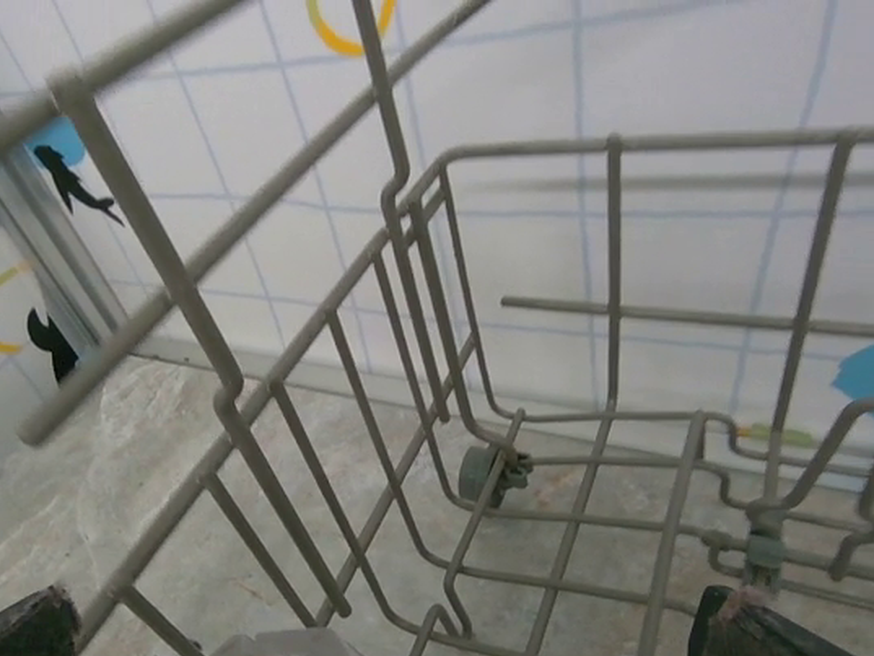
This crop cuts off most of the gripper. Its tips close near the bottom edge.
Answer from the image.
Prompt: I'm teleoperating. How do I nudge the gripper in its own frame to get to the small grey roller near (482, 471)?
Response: Right 1.8in, down 3.3in, forward 6.7in.

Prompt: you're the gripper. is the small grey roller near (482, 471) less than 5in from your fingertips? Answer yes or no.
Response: No.

